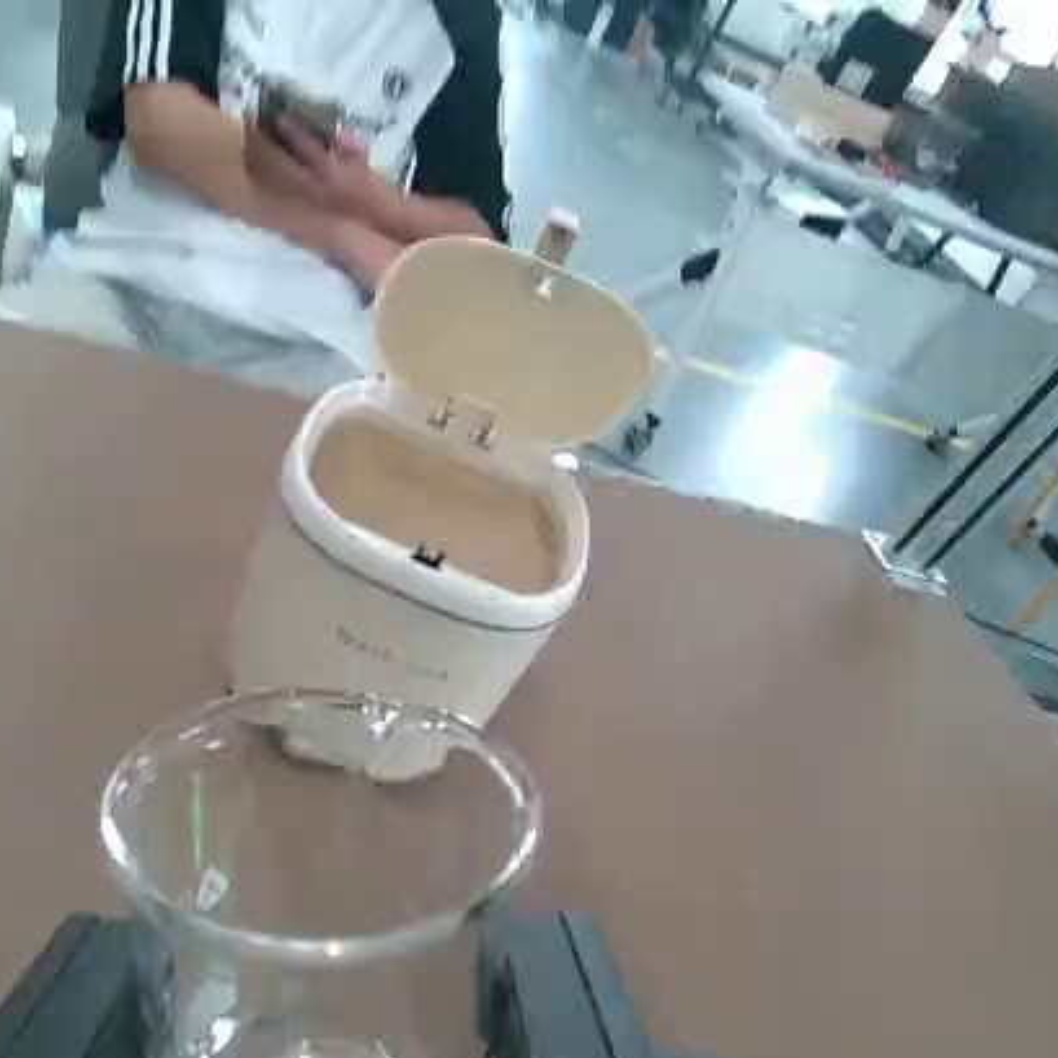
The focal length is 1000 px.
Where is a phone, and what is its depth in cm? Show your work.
Location: (278, 97)
Edge pixels: (260, 105), (340, 128)
Span in pixels = √((340 - 260)² + (128 - 105)²) = 83 px
Physical span ≈ 7.7 cm
Distance from the camera = focal length · physical span / span in pixels = 1000 · 7.7 / 83 = 92.8 cm
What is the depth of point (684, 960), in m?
0.459
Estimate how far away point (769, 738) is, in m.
0.603
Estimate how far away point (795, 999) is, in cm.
46.7
